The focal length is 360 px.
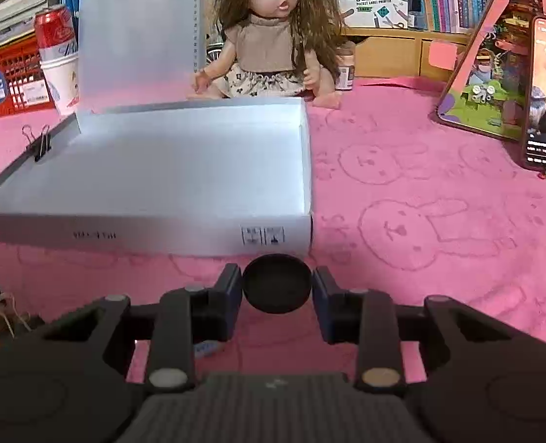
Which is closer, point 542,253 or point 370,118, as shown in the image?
point 542,253

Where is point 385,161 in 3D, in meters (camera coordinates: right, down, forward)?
(0.110, -0.058, 0.344)

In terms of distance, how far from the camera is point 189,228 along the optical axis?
0.757 feet

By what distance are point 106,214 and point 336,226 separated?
0.537 ft

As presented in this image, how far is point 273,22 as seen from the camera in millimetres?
441

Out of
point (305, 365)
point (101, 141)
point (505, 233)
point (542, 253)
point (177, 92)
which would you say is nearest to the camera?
point (305, 365)

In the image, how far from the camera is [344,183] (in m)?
0.315

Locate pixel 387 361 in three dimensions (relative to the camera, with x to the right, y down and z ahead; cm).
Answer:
(2.2, 2.7, 6.4)

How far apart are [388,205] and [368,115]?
19.5 cm

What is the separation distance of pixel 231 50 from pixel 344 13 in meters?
0.189

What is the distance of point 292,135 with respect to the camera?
0.387 m

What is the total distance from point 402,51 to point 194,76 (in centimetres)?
33.2

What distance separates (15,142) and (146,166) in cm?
28.5

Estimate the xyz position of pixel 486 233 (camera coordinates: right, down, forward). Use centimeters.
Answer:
(16.4, 1.3, 24.8)

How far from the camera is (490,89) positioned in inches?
13.90

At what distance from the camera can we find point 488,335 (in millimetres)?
71

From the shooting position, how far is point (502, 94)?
352mm

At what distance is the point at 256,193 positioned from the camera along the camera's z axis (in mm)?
302

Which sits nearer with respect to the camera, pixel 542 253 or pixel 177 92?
pixel 542 253

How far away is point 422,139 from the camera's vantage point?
1.250ft

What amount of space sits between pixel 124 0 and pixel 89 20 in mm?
68

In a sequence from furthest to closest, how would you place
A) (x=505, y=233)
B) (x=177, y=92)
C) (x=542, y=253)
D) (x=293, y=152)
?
1. (x=177, y=92)
2. (x=293, y=152)
3. (x=505, y=233)
4. (x=542, y=253)

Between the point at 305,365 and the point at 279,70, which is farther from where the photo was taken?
the point at 279,70
